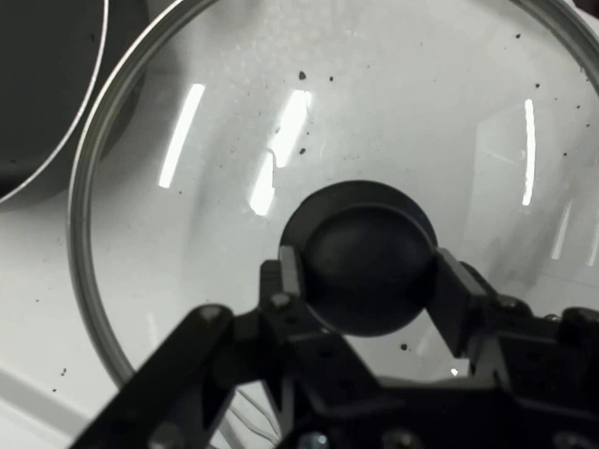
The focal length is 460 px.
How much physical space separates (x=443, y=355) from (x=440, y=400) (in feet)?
0.914

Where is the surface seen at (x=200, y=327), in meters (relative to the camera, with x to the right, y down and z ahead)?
(-0.024, 0.025, 0.111)

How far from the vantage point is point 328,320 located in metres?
0.155

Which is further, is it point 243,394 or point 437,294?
point 243,394

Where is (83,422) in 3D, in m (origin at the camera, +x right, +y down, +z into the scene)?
(-0.180, 0.165, 0.373)

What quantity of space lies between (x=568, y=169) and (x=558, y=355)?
10.59 inches

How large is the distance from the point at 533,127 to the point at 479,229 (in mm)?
78

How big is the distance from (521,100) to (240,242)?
0.729 ft

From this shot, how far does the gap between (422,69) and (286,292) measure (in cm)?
24.6

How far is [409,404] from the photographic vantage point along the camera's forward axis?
91mm

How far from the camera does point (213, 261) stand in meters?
0.350

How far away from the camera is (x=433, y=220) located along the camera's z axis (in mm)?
336

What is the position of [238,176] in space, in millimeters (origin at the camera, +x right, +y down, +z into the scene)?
(-46, -36, 340)

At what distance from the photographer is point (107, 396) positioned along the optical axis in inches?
14.63

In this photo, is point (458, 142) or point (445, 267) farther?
point (458, 142)

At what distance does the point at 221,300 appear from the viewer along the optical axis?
1.160ft

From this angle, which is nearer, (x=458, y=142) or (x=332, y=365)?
(x=332, y=365)

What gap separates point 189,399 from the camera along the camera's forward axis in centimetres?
9.1

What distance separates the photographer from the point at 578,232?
33.4 centimetres

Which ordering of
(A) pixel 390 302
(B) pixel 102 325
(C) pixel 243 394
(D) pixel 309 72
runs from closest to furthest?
(A) pixel 390 302, (B) pixel 102 325, (D) pixel 309 72, (C) pixel 243 394

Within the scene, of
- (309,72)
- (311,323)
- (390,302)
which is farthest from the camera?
(309,72)

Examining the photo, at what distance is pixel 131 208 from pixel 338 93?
178 millimetres

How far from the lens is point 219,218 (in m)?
0.345
